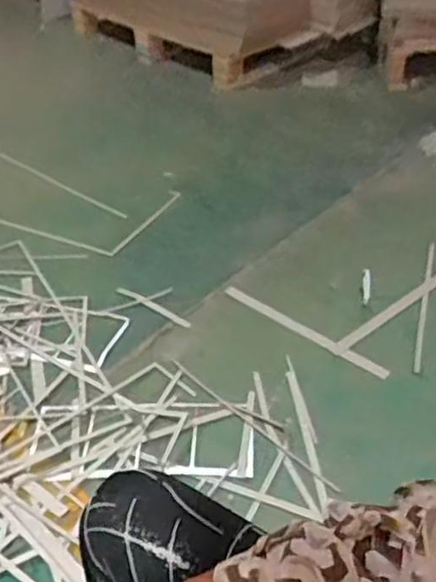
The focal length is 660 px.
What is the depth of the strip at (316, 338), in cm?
134.7
